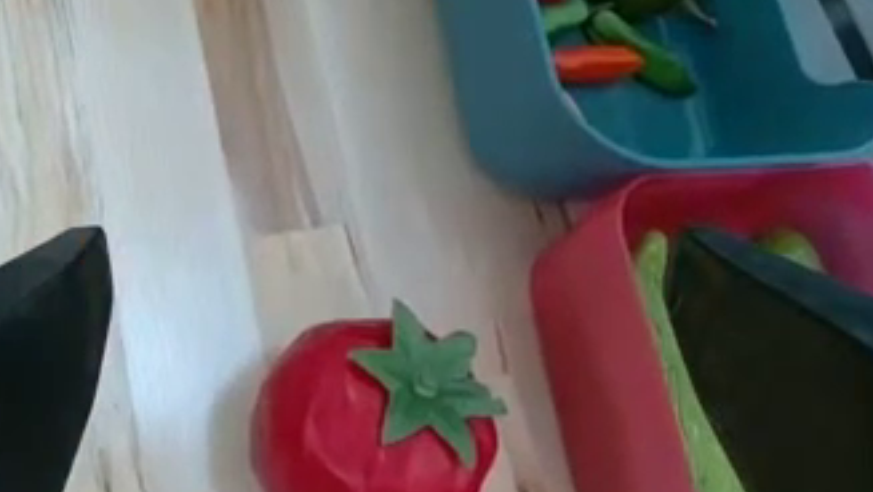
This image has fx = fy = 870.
State the distance between the gripper fingertips and the red tomato. [meters] 0.126
